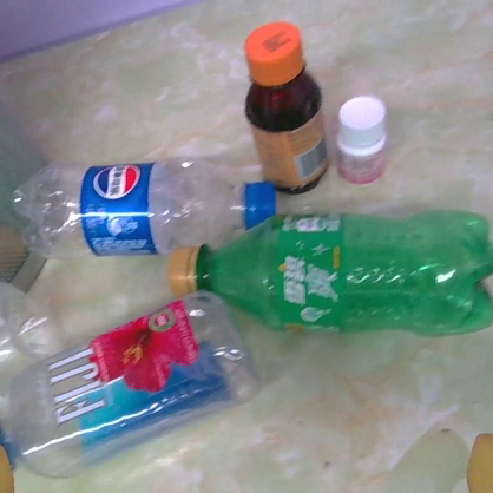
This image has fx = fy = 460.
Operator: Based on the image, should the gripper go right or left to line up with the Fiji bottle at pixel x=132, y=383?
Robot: left
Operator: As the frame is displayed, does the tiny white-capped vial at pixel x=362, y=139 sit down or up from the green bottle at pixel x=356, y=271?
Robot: up
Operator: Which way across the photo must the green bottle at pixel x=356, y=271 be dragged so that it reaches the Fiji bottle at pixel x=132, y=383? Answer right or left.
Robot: left
